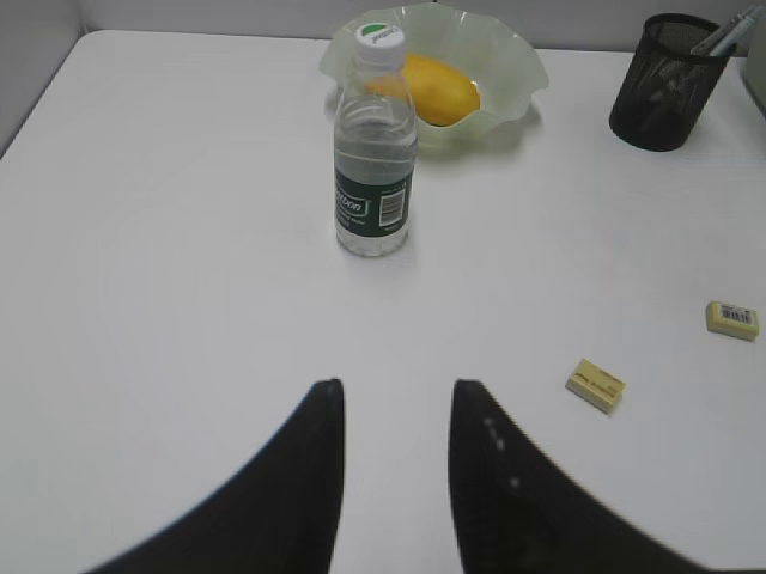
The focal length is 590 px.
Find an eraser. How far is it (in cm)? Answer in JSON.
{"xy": [595, 385], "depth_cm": 39.1}
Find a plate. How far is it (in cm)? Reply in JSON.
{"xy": [515, 84], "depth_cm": 60.4}
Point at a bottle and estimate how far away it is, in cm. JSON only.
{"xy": [375, 168], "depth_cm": 40.1}
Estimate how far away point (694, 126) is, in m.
0.62
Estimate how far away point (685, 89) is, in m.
0.54
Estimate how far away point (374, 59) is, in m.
0.36
